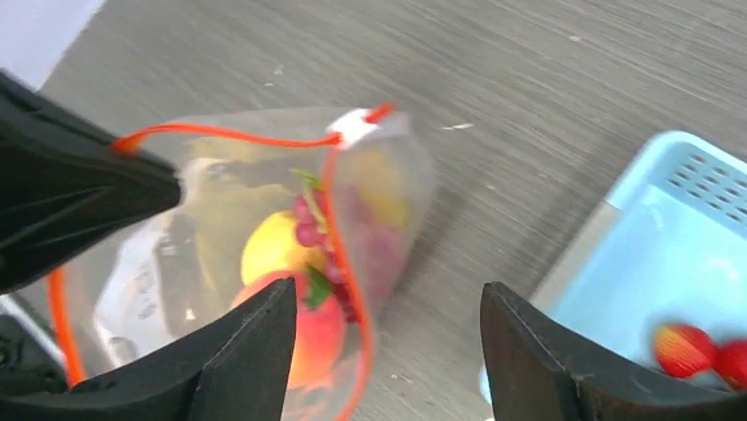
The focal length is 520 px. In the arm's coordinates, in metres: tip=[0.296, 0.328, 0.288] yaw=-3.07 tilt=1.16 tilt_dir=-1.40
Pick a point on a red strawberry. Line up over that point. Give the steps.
Red strawberry: pixel (685, 351)
Going straight down, the gripper lands at: (470, 343)
Offset right in the image: about 0.143 m
Offset up in the image: about -0.010 m
Image right, in the arm's axes = (cos(yaw), sin(yaw)) = (cos(-3.07), sin(-3.07)) = (-0.997, -0.072)
Image up, in the arm's axes = (-sin(yaw), cos(yaw)) = (0.072, -0.997)
Move = offset right * image right + offset up * image up = 0.143 * (-0.997, -0.072) + (-0.010) * (0.072, -0.997) = (-0.143, 0.000) m
New position = tip + move = (0.296, 0.328) + (-0.143, 0.000) = (0.153, 0.328) m
Length of the move = sqrt((-0.143)^2 + 0.000^2) = 0.143 m
Lined up already (within 0.02 m)? 0.143 >= 0.02, so no
